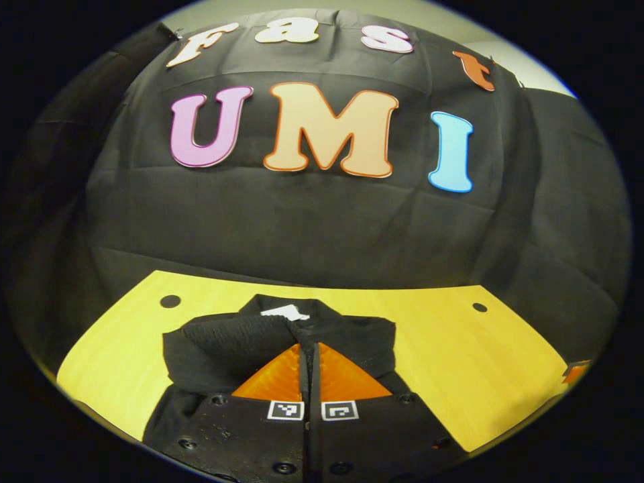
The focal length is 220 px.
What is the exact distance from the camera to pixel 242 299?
421mm

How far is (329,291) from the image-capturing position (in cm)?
49.3

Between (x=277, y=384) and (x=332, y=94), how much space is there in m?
0.618

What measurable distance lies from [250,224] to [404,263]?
0.453 m

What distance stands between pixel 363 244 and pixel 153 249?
65.9cm

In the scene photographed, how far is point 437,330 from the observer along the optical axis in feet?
1.223

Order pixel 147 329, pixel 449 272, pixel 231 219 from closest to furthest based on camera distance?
1. pixel 147 329
2. pixel 231 219
3. pixel 449 272

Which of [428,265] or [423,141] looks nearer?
[423,141]

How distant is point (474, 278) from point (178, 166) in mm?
1097

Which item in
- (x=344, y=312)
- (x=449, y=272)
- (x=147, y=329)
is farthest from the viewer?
(x=449, y=272)

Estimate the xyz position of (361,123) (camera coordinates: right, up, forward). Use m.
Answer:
(0.100, 0.331, 0.447)

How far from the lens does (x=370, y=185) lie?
0.512m

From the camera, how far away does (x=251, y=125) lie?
0.458m

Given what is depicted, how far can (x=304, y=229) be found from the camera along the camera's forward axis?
542 mm

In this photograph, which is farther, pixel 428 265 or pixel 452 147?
pixel 428 265

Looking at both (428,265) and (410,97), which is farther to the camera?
(428,265)

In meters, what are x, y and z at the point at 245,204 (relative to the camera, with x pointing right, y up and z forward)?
(-0.195, 0.109, 0.515)

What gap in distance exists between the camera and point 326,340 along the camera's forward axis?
0.299 meters

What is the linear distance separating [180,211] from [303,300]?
1.482 ft

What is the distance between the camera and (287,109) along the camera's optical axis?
437 millimetres

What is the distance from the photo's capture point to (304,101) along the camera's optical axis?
429mm

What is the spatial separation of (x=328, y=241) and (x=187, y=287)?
0.379 meters

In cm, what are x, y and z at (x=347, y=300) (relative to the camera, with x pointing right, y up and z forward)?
(5.7, -15.0, 45.6)
